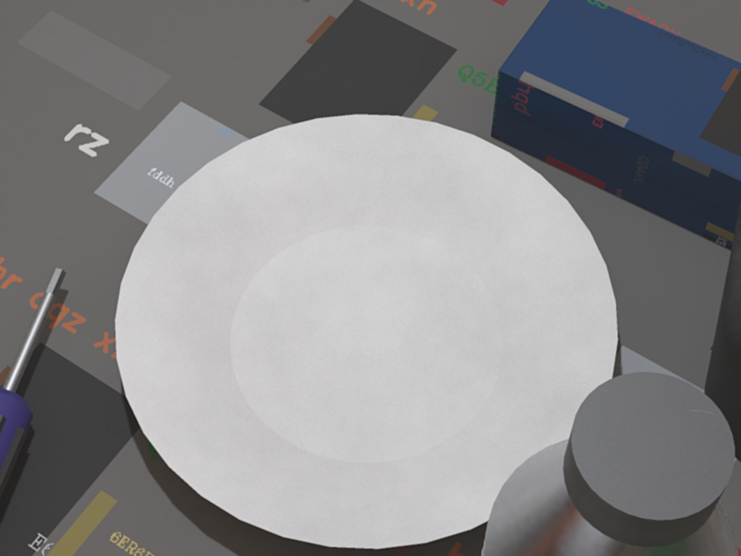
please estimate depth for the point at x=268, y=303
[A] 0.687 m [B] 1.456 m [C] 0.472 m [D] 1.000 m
[C]
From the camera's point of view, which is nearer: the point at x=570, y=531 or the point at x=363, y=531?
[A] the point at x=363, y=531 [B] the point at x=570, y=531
[B]
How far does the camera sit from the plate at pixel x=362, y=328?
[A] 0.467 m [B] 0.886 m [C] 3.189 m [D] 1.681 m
[A]
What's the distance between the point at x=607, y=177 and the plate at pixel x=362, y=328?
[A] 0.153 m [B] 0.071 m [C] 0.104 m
[C]
